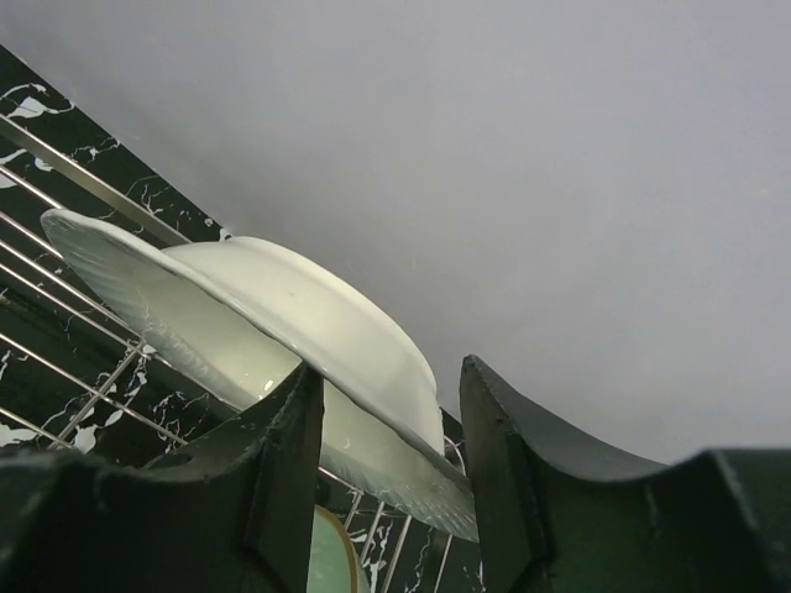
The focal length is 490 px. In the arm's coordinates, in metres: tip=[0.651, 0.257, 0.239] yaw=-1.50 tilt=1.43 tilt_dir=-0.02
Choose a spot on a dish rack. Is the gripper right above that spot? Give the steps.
Dish rack: at (363, 513)
Going straight down, the gripper lands at: (394, 364)
Gap right in the image ≈ 0.111 m (as if seen from straight overhead; perspective puts the point's pixel left of the landing spot)
Gap up in the image ≈ -0.014 m
Image right, in the arm's axes = (cos(yaw), sin(yaw)) = (cos(-1.50), sin(-1.50)) = (0.071, -0.997)
Image up, in the arm's axes = (-sin(yaw), cos(yaw)) = (0.997, 0.071)
Move = gap right * image right + gap up * image up = 0.111 * (0.071, -0.997) + (-0.014) * (0.997, 0.071) = (-0.006, -0.112) m
New position = tip + move = (0.651, 0.257) + (-0.006, -0.112) = (0.645, 0.145) m
Length of the move = sqrt((-0.006)^2 + (-0.112)^2) = 0.112 m
Lined up (within 0.02 m)? 0.112 >= 0.02, so no
